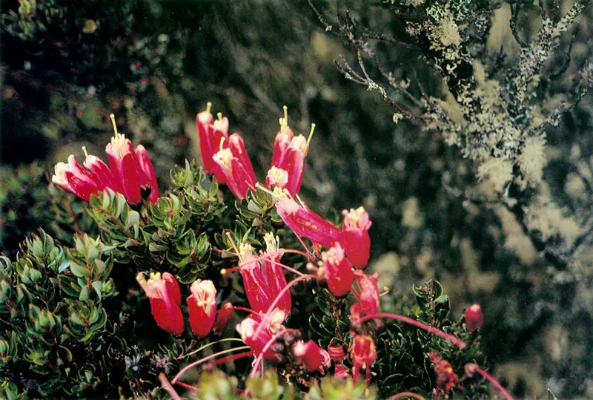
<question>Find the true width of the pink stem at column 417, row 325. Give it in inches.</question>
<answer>0.1 inches</answer>
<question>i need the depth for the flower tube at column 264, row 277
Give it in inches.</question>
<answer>12.2 inches</answer>
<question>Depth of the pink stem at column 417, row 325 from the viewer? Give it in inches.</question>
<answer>12.1 inches</answer>
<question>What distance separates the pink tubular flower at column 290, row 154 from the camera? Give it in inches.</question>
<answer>12.9 inches</answer>
